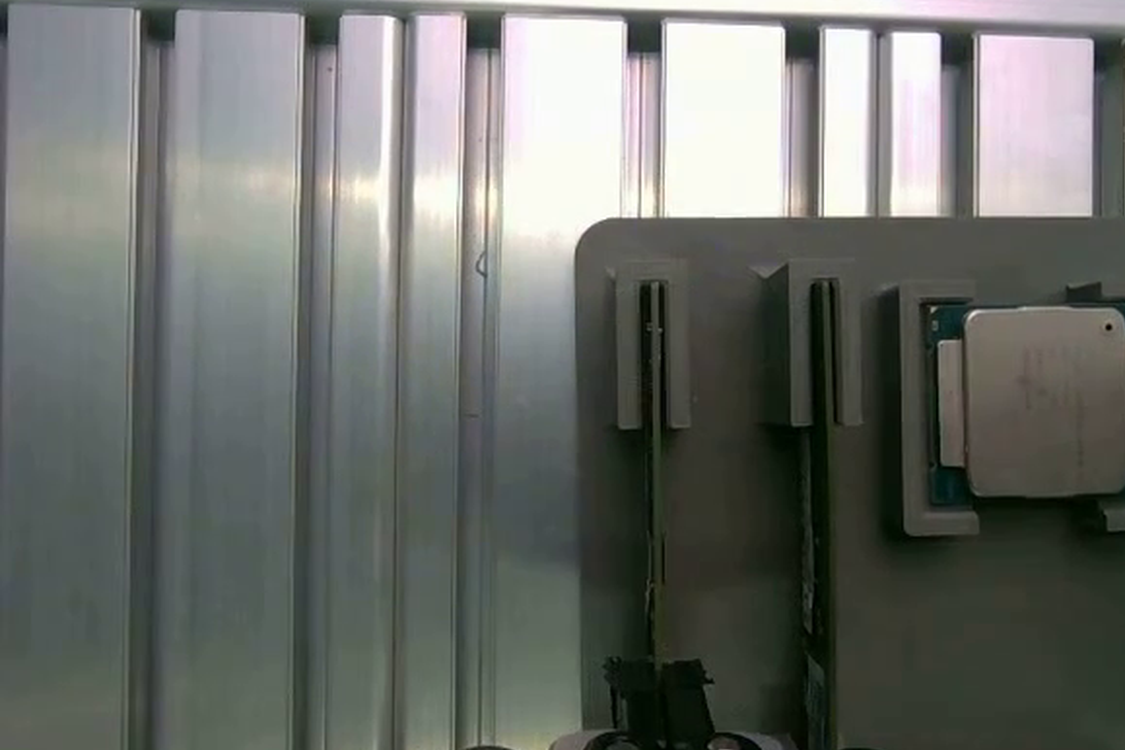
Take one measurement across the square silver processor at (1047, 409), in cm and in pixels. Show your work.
True size ~ 4.2 cm
Edge pixels: (1047, 307), (1047, 496)
Size in the image = 496 - 307 = 189 px
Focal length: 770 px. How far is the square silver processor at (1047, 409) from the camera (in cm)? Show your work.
Distance from the camera = focal length * true size / size in the image = 770 * 4.2 / 189 = 17.1 cm
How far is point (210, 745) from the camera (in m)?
0.182
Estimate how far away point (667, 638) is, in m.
0.178
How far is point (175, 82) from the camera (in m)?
0.186
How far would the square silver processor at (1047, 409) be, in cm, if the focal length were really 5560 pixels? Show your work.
Distance from the camera = focal length * true size / size in the image = 5560 * 4.2 / 189 = 123.6 cm
